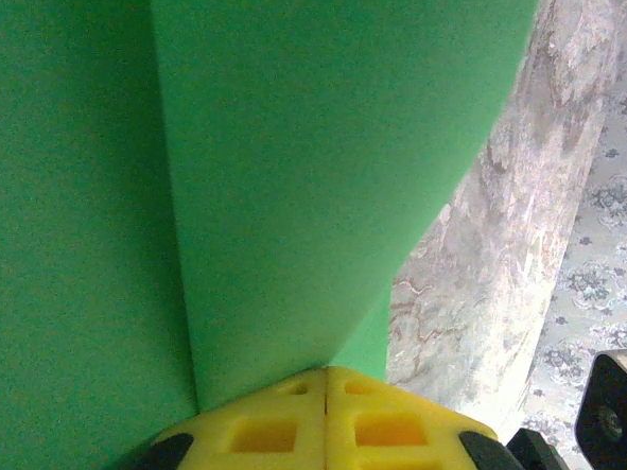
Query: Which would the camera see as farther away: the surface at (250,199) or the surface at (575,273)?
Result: surface at (575,273)
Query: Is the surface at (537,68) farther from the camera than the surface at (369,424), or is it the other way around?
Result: surface at (537,68)
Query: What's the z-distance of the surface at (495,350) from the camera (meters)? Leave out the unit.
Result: 0.29
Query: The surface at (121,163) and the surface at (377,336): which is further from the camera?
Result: surface at (377,336)
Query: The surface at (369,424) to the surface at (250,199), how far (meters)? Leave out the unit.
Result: 0.04
